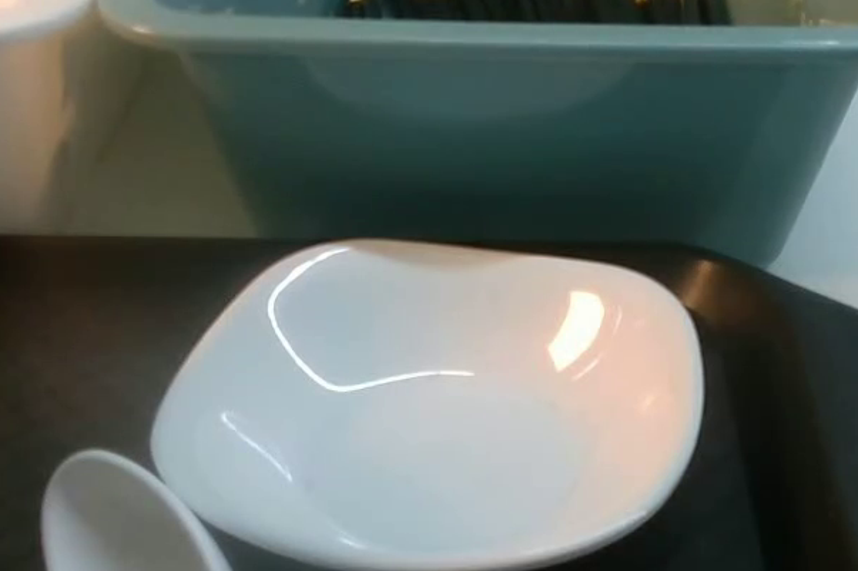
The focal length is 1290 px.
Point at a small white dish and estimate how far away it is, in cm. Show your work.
Pixel: (428, 419)
Endpoints: (171, 386), (696, 439)
Size in pixels = √((696 − 171)² + (439 − 386)²) = 528 px
Physical size ≈ 12.3 cm
Depth = focal length × physical size ÷ size in pixels = 1290 × 12.3 ÷ 528 = 30.1 cm
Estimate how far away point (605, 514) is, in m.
0.286
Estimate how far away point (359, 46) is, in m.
0.340
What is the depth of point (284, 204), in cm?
39.2
